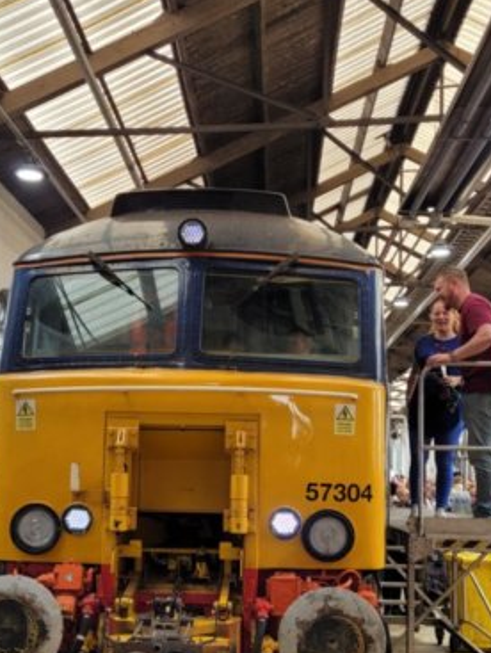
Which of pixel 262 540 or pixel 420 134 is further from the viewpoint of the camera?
pixel 420 134

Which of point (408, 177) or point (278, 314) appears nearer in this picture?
point (278, 314)

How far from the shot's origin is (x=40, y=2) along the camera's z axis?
9264 millimetres

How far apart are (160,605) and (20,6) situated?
7.61 metres

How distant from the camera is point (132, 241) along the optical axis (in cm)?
486

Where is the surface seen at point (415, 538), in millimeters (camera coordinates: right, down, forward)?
(1054, 1314, 4678)

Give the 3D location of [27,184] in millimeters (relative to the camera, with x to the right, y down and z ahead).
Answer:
(-3644, -2339, 13156)

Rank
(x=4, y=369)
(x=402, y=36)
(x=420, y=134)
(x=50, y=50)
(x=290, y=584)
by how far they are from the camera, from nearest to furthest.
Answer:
(x=290, y=584), (x=4, y=369), (x=50, y=50), (x=402, y=36), (x=420, y=134)

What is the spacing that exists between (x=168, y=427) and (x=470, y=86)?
14.0 ft

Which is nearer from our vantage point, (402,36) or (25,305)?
(25,305)

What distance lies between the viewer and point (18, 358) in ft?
15.6

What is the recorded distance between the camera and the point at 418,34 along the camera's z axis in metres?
9.56

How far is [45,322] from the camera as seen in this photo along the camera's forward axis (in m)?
4.84

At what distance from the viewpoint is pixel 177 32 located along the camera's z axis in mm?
9564

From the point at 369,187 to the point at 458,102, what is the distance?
11.0m

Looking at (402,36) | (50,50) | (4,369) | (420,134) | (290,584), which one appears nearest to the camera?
(290,584)

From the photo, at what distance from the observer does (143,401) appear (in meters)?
4.35

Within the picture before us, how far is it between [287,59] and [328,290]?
768cm

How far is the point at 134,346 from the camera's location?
4.66 metres

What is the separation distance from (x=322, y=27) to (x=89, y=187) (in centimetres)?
500

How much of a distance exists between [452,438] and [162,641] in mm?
3146

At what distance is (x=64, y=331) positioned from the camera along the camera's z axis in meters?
4.79

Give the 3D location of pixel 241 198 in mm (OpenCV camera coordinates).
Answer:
(-32, -818, 5153)
